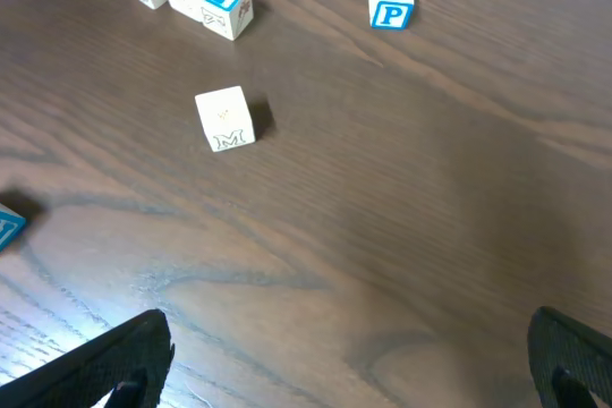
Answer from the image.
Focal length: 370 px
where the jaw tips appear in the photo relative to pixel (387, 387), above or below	Above.
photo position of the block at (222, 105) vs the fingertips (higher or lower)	Higher.
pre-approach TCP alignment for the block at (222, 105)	Left: 8.0 cm, up: 2.9 cm.
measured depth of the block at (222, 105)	23.9 cm.
